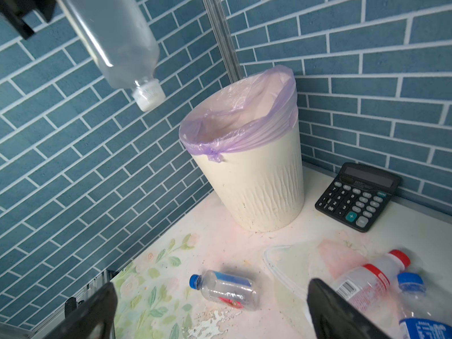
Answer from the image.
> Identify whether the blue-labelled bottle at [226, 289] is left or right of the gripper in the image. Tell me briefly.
I'd say right.
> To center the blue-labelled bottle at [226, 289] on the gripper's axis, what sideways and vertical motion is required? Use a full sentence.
It's 39 mm to the right and 292 mm down in the gripper's frame.
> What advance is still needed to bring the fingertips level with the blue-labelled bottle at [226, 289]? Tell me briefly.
About 208 mm.
